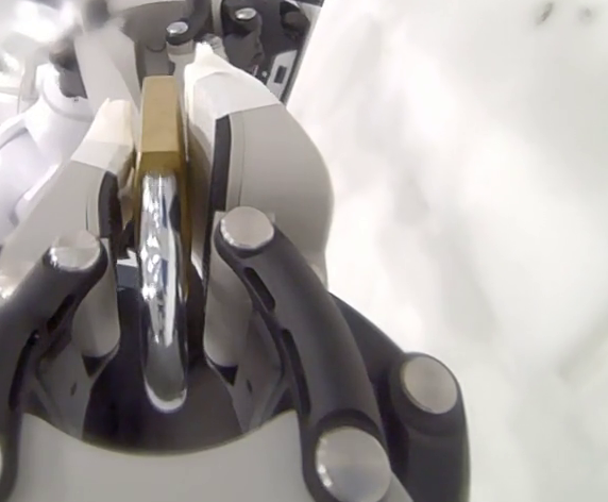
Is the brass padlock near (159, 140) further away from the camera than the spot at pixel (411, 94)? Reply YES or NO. NO
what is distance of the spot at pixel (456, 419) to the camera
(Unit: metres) 0.081m
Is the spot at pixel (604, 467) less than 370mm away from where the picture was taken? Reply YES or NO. YES
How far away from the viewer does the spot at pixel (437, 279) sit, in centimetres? 30.1cm
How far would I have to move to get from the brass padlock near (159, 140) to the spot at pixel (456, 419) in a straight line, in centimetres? 7.0cm
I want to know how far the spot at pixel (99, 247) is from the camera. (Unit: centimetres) 8.2cm
